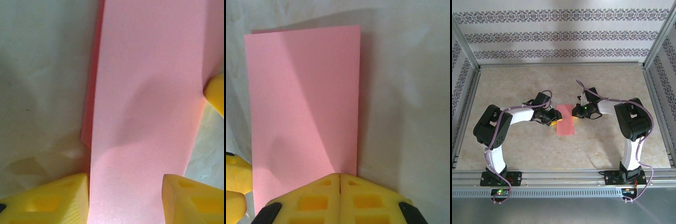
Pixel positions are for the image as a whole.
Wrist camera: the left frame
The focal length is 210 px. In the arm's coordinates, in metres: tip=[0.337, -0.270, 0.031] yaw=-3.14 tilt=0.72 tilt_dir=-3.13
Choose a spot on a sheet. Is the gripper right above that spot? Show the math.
Sheet: pixel (149, 85)
Going straight down, the gripper lands at: (106, 166)
Error right in the image ≈ 0.026 m
Error up in the image ≈ 0.037 m
Image right, in the arm's axes = (cos(yaw), sin(yaw)) = (cos(-3.14), sin(-3.14)) = (-1.000, -0.002)
Image up, in the arm's axes = (-sin(yaw), cos(yaw)) = (0.002, -1.000)
Move = error right · image right + error up · image up = 0.026 · (-1.000, -0.002) + 0.037 · (0.002, -1.000) = (-0.026, -0.037) m
Target = tip + move = (0.337, -0.270) + (-0.026, -0.037) = (0.311, -0.307) m
Distance to move = √((-0.026)² + (-0.037)²) = 0.045 m
Lined up (within 0.02 m)? 0.045 ≥ 0.02, so no
